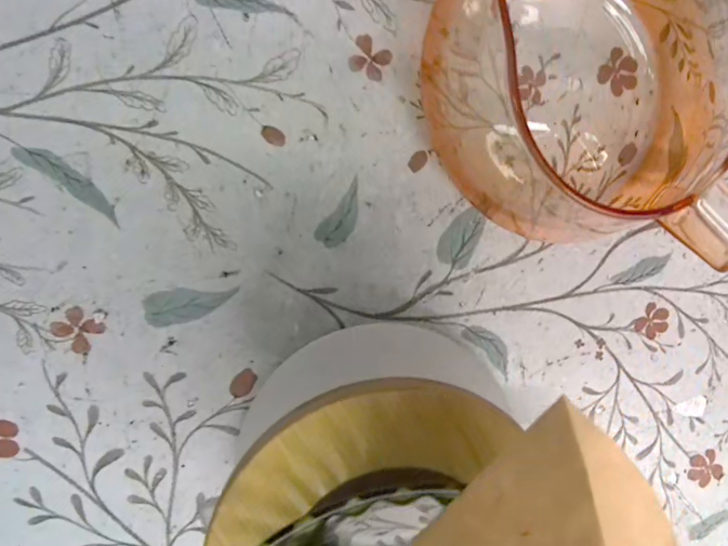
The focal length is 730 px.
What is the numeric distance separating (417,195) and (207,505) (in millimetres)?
136

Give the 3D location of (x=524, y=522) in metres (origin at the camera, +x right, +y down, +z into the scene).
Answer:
(0.028, 0.042, 0.126)

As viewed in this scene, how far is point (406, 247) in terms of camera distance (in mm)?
289

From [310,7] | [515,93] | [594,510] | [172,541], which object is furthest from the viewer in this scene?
[172,541]

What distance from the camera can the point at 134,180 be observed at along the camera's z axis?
28.4 cm

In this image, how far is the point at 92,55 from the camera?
0.28 meters

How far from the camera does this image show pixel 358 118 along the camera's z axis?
28.2 cm

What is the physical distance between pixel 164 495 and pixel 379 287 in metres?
0.11

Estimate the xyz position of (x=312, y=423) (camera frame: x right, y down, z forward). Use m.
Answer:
(-0.011, 0.036, 0.196)

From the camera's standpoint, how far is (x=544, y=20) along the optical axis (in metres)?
0.28

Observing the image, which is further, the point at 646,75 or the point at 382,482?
the point at 646,75

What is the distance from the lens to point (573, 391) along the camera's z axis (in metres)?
0.30

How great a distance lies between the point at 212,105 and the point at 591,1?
0.460 feet

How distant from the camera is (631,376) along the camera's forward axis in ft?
0.98

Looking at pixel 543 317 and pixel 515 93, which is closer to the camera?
pixel 515 93

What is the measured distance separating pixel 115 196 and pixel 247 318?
0.181 ft

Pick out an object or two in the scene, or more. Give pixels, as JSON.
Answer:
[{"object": "pink glass pitcher", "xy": [593, 69]}, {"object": "white mug", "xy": [378, 364]}]

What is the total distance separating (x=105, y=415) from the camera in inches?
11.63
